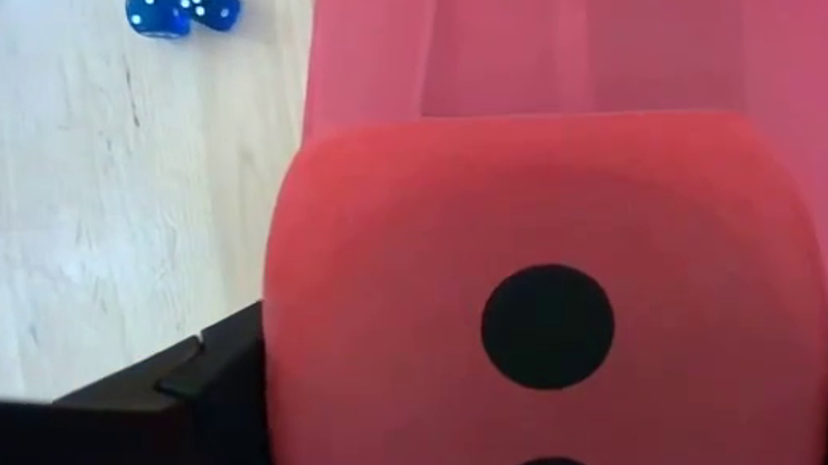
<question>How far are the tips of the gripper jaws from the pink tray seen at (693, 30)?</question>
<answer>approx. 0.109 meters</answer>
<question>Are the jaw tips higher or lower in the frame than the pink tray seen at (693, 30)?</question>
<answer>lower</answer>
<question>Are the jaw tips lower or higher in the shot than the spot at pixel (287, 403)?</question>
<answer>higher</answer>
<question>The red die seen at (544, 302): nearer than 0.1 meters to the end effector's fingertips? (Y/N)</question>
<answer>Y</answer>
